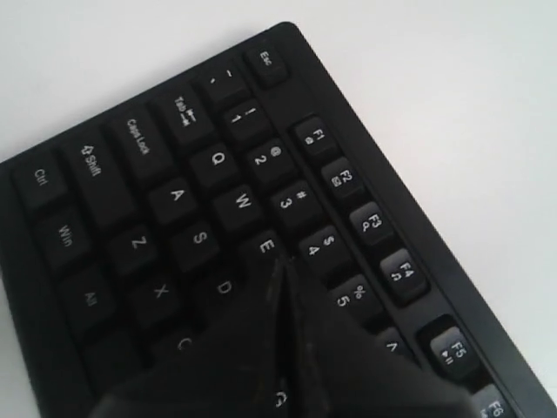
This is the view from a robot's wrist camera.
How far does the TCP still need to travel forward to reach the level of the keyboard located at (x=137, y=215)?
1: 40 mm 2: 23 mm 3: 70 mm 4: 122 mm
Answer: 1
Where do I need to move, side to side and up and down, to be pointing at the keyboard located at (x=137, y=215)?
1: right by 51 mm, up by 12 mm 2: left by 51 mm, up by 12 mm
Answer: 2
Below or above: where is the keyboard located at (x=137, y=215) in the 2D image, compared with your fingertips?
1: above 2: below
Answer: 1
